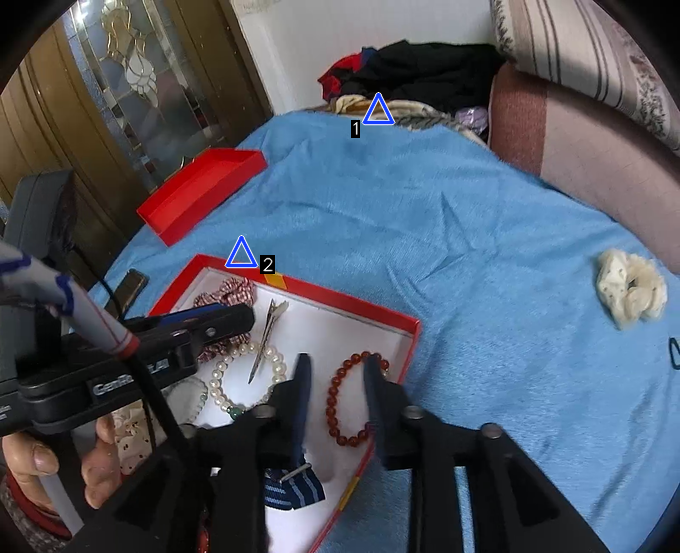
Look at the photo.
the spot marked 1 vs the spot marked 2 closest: spot marked 2
